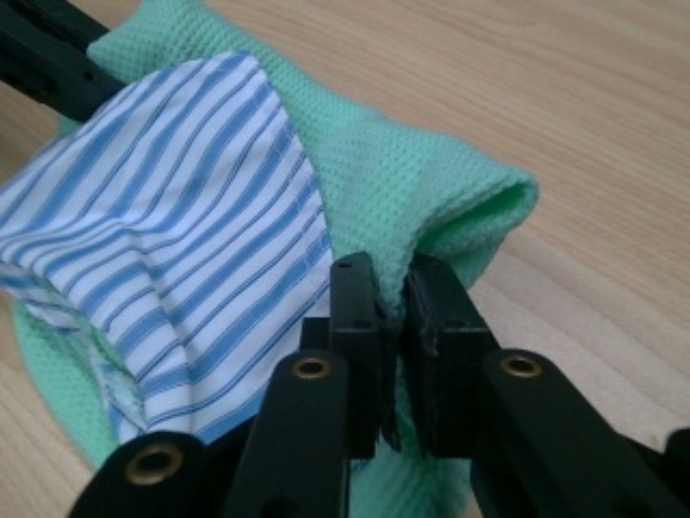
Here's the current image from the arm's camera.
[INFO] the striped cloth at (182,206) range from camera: 138 millimetres
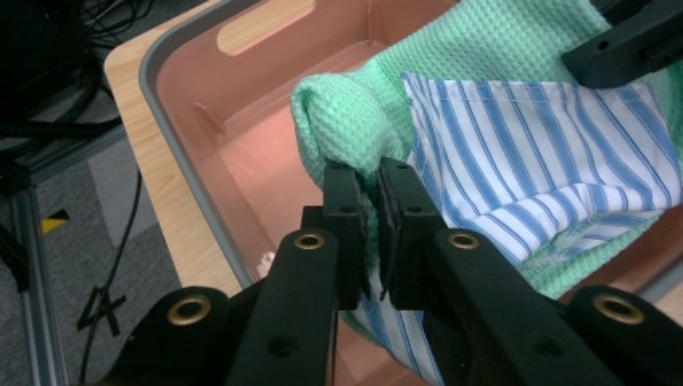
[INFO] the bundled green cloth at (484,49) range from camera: 124 millimetres
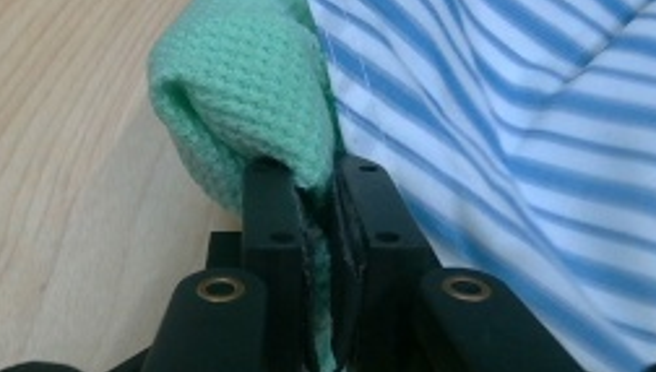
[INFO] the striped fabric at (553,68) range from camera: 133 millimetres
